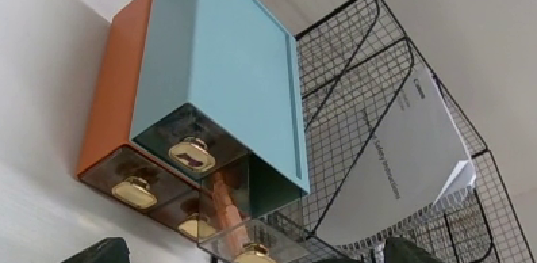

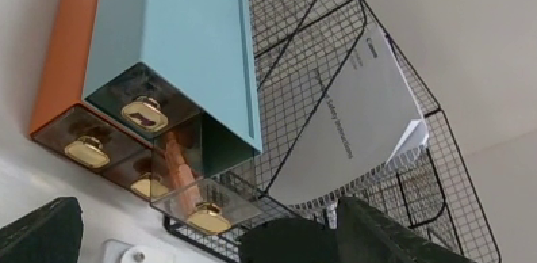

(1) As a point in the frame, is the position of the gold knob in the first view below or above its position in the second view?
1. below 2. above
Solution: 1
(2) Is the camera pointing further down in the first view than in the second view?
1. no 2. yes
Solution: 1
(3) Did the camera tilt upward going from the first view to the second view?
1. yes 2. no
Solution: 2
